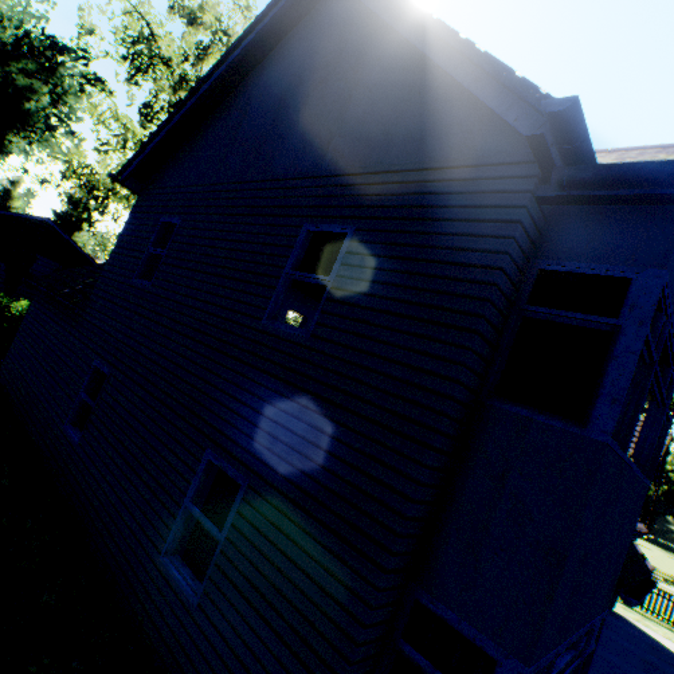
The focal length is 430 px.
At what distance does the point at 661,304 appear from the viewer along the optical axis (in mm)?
4236

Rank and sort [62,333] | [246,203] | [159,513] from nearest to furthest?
1. [159,513]
2. [246,203]
3. [62,333]

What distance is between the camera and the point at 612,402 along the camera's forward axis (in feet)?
12.2

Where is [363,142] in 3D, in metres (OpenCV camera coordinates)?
(0.36, -2.75, 6.13)

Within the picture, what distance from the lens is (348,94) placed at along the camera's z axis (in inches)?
266

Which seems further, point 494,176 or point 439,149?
point 439,149

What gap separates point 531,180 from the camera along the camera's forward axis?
431 centimetres

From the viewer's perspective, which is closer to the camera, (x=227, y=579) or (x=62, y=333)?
(x=227, y=579)

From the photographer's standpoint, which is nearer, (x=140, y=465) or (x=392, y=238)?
(x=392, y=238)

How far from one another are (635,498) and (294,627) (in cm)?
476

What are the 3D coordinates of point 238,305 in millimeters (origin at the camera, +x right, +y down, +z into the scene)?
(-1552, -493, 6663)

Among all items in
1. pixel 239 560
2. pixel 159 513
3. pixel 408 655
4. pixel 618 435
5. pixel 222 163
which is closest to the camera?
pixel 408 655

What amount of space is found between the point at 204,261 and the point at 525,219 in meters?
5.53

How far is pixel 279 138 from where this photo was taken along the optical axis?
7613mm

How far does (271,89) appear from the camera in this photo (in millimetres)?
8461

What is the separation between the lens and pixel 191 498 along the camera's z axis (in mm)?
5802

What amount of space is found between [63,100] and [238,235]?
23552mm

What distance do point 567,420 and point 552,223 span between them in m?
2.07

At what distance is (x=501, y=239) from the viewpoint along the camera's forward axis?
4284 millimetres

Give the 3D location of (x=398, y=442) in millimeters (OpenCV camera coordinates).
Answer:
(588, 1028, 4207)

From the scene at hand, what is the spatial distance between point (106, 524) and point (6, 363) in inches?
394

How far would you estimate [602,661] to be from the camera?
11774 millimetres

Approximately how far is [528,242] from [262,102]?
648cm
